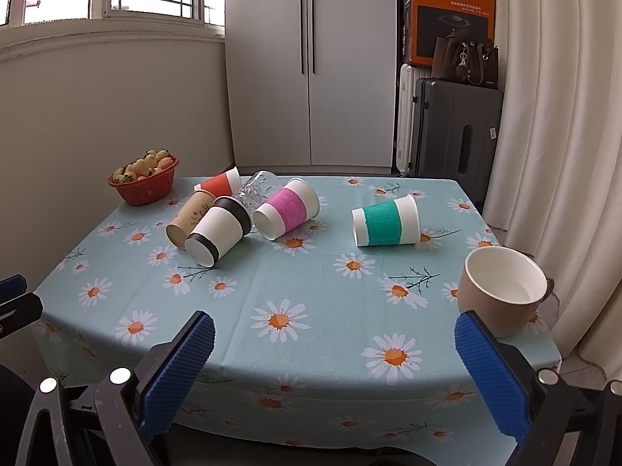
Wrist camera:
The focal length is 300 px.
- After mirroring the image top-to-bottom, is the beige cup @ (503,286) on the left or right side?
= right
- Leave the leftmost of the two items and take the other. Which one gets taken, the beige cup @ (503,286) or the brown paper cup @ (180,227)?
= the beige cup
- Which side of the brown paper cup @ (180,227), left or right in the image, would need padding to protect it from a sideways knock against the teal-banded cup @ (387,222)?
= right
